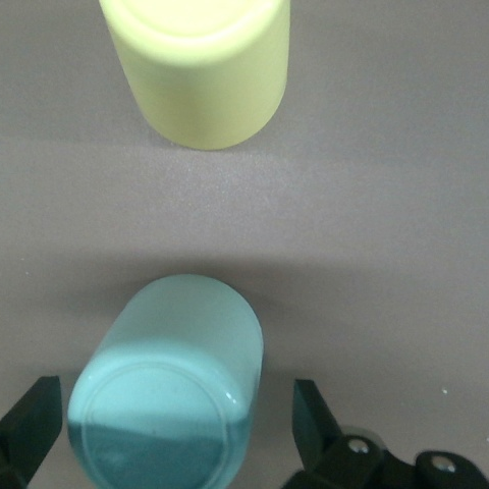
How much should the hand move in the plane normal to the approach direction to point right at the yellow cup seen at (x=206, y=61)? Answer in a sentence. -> Move the gripper 10 mm to the right and 118 mm up.
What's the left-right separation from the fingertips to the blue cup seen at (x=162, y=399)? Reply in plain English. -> 3 mm to the left to line up with the blue cup seen at (x=162, y=399).
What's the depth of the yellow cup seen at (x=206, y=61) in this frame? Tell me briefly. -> 113 mm.
